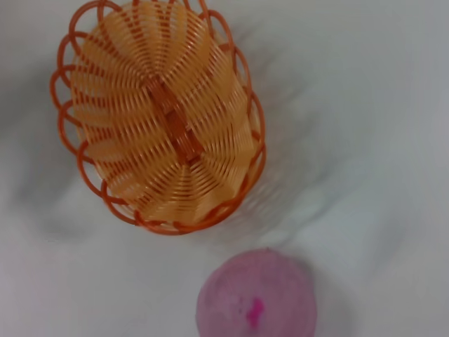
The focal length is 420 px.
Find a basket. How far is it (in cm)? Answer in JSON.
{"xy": [164, 111], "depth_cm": 29.6}
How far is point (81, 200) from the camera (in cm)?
29.9
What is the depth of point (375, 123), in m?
0.266
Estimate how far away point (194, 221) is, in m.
0.243
